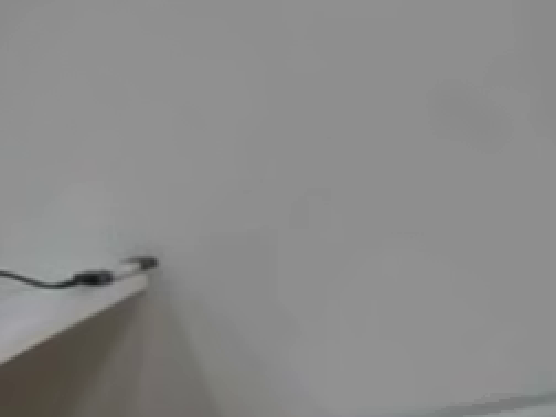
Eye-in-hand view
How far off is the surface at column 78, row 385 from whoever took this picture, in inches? 33.0
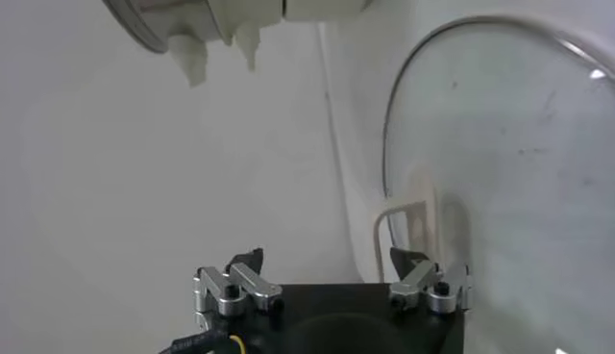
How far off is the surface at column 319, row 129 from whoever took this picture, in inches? 24.5
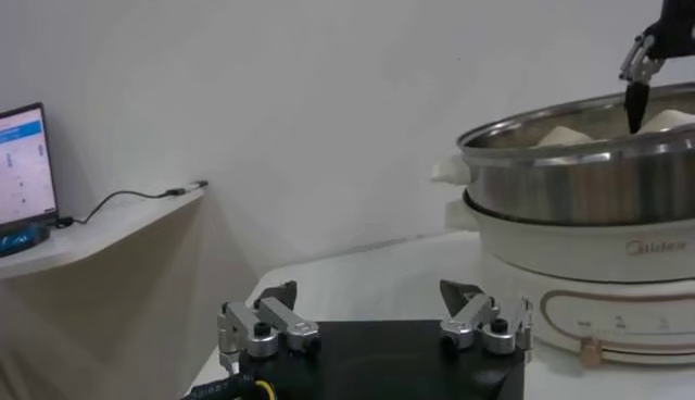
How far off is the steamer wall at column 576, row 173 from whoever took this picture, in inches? 11.6
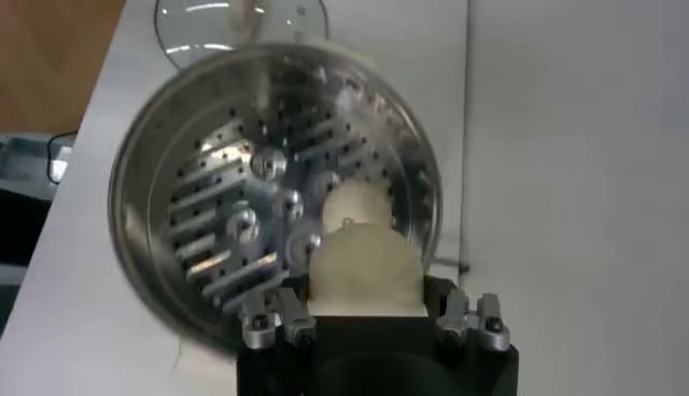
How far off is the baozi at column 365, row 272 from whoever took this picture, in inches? 8.8
